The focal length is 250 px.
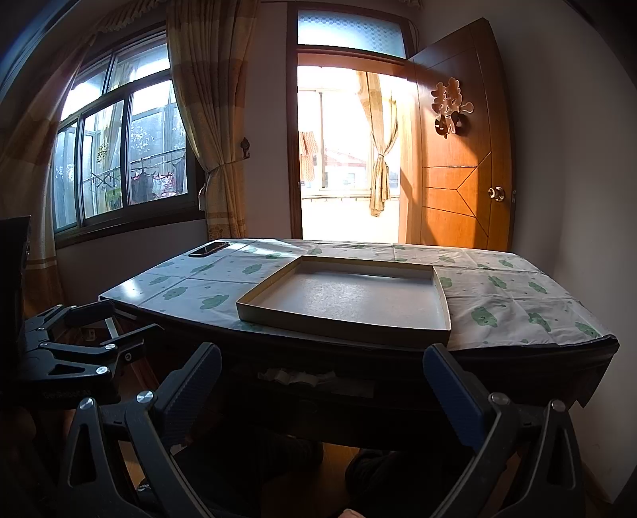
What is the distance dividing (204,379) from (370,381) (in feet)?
0.82

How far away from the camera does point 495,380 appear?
9.36 inches

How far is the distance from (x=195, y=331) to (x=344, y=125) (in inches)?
115.05

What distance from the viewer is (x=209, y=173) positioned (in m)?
1.09

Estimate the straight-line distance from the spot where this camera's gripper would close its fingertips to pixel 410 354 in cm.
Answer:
17.9

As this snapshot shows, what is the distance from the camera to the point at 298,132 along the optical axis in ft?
3.85

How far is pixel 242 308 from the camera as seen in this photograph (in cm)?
33.1

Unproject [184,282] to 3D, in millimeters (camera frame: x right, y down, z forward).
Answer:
(-303, 16, 481)

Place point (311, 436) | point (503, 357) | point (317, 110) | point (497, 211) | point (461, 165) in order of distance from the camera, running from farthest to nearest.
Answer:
point (317, 110) → point (461, 165) → point (497, 211) → point (311, 436) → point (503, 357)

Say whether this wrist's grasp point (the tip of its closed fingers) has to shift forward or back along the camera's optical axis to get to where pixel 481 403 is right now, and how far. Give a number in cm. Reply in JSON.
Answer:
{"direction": "back", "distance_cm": 6.7}

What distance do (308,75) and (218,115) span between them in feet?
6.37

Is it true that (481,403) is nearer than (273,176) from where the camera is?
Yes

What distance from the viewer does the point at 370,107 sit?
2426 mm

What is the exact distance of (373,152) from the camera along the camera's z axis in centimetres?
269.0

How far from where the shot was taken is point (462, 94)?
0.76 meters

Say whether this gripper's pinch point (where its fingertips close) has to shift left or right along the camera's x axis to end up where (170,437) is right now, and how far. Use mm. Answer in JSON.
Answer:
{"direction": "left", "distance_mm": 51}

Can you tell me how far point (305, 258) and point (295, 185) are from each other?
2.871 ft

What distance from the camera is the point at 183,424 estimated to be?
6.5cm

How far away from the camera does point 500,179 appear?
73.6cm

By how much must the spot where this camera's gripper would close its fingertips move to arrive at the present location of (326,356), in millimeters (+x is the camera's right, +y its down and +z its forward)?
(4, 63, 159)

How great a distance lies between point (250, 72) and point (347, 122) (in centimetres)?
185.1

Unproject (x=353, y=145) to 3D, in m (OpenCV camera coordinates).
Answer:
(0.377, -1.562, 2.640)

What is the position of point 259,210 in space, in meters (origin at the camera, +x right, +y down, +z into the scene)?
(-0.341, -0.352, 1.276)

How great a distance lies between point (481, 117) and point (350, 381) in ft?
3.67

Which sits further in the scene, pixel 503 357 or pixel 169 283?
pixel 169 283

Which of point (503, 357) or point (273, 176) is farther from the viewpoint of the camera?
point (273, 176)

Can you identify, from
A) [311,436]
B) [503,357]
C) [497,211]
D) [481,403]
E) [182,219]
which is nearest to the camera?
[481,403]
